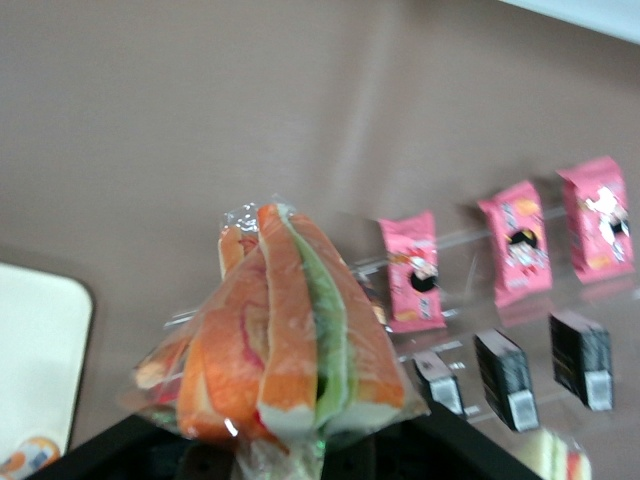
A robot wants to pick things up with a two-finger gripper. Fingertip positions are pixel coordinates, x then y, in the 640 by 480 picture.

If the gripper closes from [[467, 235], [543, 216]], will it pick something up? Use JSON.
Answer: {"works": true}

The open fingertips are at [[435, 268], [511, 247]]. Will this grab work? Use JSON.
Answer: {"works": false, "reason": "finger_hits_object"}

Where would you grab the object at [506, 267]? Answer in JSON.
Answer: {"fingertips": [[471, 263], [548, 243]]}

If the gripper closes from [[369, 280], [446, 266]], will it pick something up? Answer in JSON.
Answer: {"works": true}

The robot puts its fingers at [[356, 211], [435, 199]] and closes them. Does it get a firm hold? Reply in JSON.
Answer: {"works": false, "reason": "misses"}

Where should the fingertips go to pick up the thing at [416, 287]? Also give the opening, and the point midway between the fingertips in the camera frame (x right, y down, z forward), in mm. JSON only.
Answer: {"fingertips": [[376, 276], [438, 267]], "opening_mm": 69, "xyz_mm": [92, 35, 428]}

